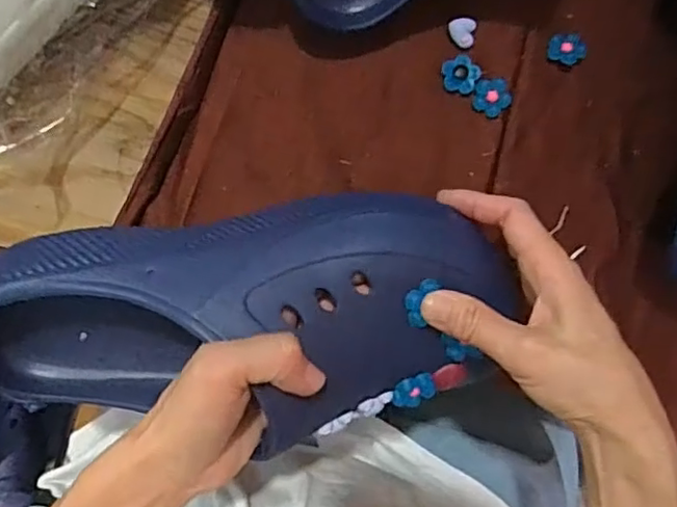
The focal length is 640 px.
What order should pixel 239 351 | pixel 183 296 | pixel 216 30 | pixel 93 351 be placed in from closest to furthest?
1. pixel 239 351
2. pixel 183 296
3. pixel 93 351
4. pixel 216 30

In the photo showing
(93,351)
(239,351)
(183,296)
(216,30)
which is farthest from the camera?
(216,30)

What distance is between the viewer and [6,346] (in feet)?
1.131

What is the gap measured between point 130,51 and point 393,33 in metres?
0.173

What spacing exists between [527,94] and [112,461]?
0.340 meters

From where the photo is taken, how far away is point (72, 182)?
40.9cm

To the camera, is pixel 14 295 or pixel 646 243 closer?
pixel 14 295

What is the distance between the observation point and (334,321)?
316mm

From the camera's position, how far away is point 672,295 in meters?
0.431

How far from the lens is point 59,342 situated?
0.355m

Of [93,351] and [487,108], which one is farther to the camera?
[487,108]

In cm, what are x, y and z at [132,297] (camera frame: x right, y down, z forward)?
(-9.6, 2.1, 30.3)

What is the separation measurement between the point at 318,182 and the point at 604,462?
0.231m

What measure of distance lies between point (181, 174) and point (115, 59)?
84 millimetres

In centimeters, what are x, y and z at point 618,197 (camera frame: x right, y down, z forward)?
(19.1, -3.8, 43.3)

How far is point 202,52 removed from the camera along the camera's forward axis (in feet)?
1.356

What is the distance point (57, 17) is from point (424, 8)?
0.227 m

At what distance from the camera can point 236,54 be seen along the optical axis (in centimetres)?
42.3

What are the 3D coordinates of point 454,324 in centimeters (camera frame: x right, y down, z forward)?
(5.7, 3.5, 31.5)

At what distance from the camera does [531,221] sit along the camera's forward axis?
0.328 m

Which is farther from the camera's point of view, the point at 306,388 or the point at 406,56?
the point at 406,56

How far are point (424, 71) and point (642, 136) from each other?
15.8cm

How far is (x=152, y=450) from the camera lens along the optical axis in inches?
11.07
